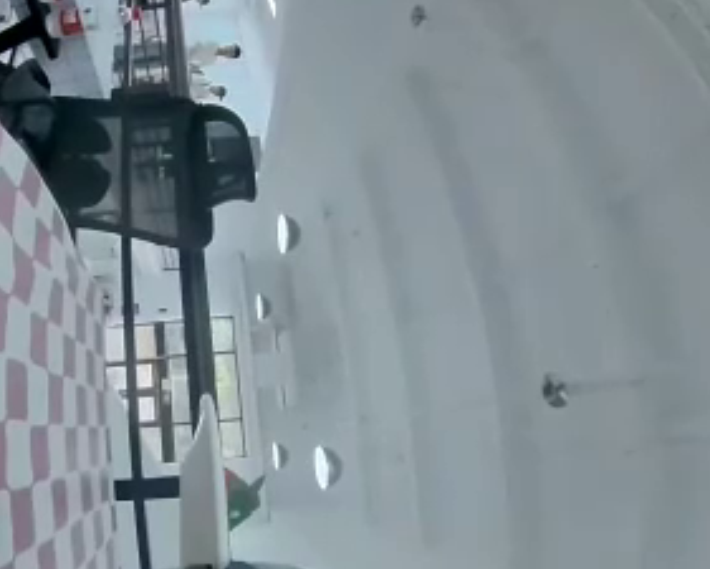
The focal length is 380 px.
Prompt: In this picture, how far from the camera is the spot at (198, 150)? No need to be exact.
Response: about 112 centimeters

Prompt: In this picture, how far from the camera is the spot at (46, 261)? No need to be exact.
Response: about 55 centimeters

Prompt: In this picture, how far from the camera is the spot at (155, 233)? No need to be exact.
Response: about 97 centimeters

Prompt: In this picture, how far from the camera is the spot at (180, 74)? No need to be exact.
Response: about 138 centimeters

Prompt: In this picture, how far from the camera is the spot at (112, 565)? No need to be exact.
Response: about 61 centimeters

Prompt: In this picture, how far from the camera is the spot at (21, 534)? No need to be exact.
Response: about 29 centimeters

